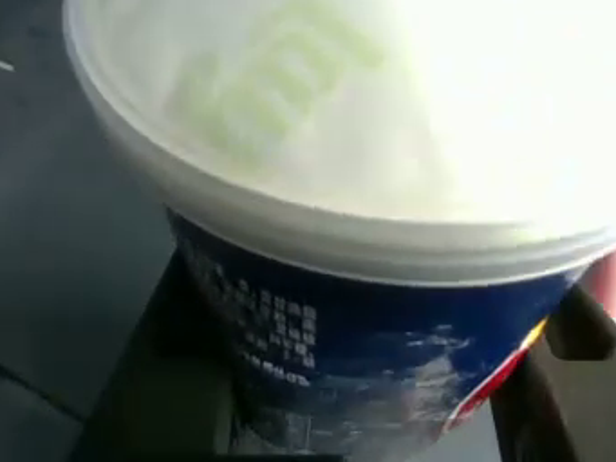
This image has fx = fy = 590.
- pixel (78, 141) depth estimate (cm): 29.7
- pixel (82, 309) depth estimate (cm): 25.0
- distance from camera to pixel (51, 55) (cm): 32.7
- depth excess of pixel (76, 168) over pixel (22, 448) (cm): 6.6
